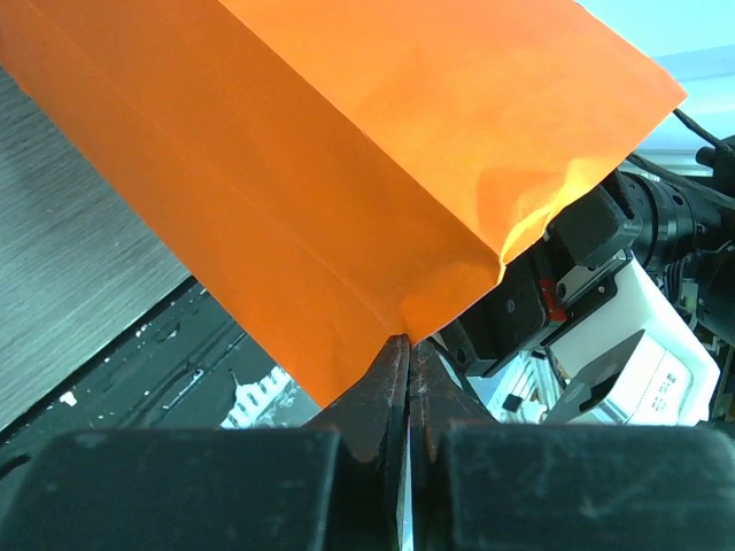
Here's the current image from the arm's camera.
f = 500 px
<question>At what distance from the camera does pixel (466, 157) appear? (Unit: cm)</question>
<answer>about 12.4 centimetres</answer>
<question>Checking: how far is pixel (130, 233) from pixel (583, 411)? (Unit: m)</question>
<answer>about 0.286 metres</answer>
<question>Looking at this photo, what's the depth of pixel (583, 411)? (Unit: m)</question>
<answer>about 0.157 metres</answer>
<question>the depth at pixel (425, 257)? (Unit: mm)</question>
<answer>about 126 millimetres</answer>
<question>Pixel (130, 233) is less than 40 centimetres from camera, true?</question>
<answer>yep</answer>
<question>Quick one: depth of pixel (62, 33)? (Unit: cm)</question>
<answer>about 19.0 centimetres</answer>
